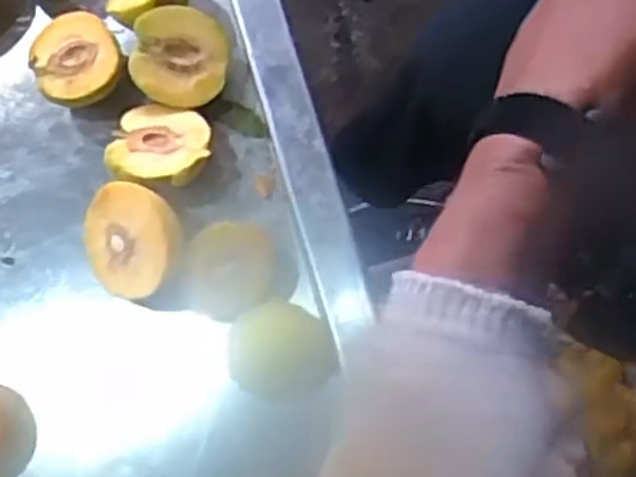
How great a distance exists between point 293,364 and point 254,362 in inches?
0.83

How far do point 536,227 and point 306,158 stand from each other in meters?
0.163

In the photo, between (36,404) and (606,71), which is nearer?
(606,71)

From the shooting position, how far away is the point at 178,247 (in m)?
0.425

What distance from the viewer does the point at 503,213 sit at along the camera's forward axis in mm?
285

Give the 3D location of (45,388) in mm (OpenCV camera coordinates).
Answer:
(-155, 85, 466)

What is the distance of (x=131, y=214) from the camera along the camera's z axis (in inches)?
17.12

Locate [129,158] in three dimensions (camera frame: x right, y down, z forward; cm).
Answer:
(-10.3, -4.4, 45.0)

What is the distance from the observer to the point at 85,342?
47.6cm

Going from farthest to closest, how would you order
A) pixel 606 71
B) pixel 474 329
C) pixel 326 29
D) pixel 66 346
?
pixel 326 29 → pixel 66 346 → pixel 606 71 → pixel 474 329

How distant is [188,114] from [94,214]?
7.8 centimetres

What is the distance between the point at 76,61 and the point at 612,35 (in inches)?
12.11

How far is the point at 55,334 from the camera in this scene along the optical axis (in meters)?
0.477

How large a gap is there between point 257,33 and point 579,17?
0.635 ft

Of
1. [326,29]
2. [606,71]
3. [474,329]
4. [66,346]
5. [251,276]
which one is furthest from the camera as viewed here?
[326,29]

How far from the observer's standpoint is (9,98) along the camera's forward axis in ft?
1.685

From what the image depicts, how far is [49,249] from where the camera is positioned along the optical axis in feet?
1.604

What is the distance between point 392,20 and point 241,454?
2.162 ft

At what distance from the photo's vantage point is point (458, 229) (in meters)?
0.289

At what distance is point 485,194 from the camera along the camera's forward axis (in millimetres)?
290

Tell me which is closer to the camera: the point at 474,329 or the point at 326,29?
the point at 474,329

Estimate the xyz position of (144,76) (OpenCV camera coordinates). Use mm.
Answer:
(-100, -93, 471)
